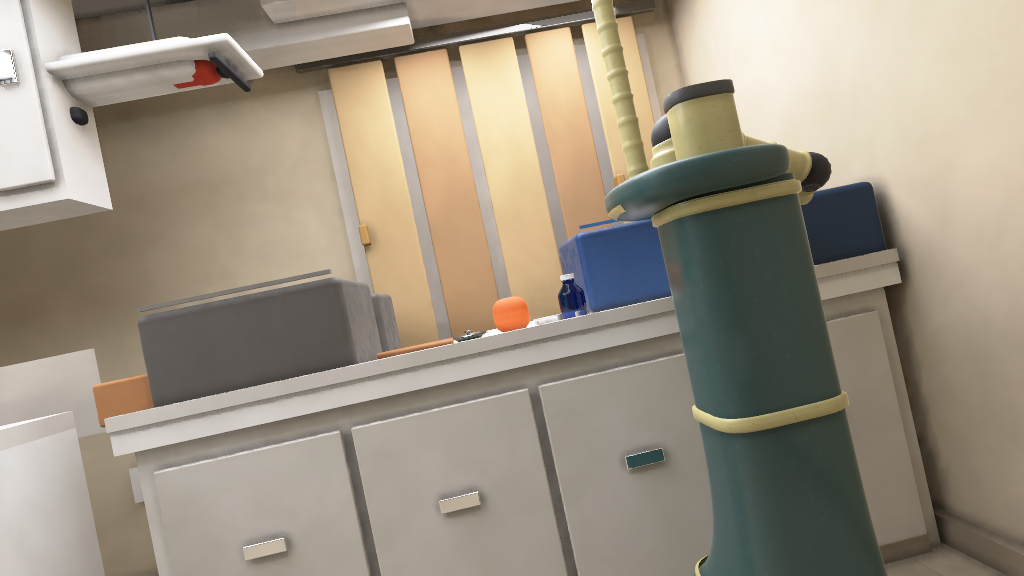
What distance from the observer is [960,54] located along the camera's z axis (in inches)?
53.71

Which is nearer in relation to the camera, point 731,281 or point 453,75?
point 731,281

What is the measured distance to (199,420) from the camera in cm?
151.8

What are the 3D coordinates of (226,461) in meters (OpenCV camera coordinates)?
(-0.824, 0.501, 1.531)

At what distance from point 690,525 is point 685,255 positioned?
38.24 inches

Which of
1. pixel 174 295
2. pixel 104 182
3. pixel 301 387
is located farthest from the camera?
pixel 174 295

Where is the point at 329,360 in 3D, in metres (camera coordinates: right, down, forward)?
(-0.541, 0.215, 1.572)

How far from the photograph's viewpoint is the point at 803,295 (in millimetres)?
1055

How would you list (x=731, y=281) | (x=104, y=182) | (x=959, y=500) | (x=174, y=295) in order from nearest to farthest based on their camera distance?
(x=731, y=281)
(x=959, y=500)
(x=104, y=182)
(x=174, y=295)

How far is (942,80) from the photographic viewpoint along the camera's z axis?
4.681ft

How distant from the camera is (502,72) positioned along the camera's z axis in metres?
2.68

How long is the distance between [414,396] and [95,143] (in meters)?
1.60

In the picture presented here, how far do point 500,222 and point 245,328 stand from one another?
1.39 meters

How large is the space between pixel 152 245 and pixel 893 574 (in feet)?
10.92

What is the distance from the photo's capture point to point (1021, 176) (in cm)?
128.0

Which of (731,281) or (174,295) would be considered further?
(174,295)

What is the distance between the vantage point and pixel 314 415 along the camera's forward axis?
1.58m

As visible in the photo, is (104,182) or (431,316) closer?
(104,182)

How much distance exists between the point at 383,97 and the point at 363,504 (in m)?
1.92

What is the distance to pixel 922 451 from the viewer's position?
5.785 ft

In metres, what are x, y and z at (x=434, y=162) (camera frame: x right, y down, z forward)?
(-0.386, -0.624, 2.640)

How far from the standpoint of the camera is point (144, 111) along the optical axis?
2685 mm

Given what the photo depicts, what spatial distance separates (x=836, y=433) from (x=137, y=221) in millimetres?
3062
